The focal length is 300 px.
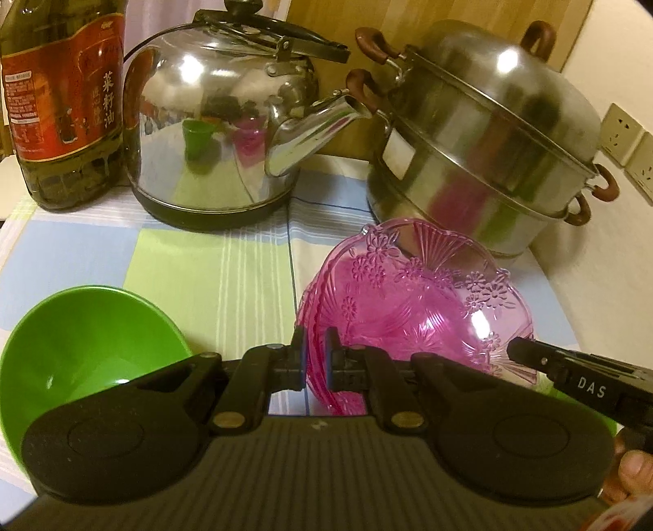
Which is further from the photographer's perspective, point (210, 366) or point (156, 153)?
point (156, 153)

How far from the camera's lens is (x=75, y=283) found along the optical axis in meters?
0.235

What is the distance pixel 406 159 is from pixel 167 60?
0.266 metres

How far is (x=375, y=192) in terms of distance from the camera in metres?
0.378

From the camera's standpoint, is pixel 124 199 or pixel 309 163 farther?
pixel 309 163

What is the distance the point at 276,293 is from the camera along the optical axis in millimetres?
304

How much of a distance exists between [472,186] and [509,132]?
6.9cm

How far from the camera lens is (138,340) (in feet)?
0.603

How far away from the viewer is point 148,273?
0.898 ft

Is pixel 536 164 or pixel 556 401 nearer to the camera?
pixel 556 401

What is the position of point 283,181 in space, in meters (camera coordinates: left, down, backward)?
(0.039, -0.085, -0.331)

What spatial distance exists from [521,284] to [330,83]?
423 mm

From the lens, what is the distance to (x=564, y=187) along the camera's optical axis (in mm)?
247

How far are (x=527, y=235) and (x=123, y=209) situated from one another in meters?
0.490

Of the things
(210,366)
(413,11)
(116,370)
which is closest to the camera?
(210,366)

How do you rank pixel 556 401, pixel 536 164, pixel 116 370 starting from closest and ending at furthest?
pixel 556 401
pixel 116 370
pixel 536 164

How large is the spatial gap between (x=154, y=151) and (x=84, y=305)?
16.7 centimetres

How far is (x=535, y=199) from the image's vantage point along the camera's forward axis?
0.258 metres

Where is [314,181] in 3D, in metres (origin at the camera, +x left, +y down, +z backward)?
(0.005, -0.113, -0.435)

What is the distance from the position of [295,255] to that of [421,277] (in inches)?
6.07

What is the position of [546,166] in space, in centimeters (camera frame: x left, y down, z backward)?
(-22.6, -9.1, -22.8)

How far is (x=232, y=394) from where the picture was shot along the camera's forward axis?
2.74 inches

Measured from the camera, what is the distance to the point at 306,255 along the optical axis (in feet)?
1.124
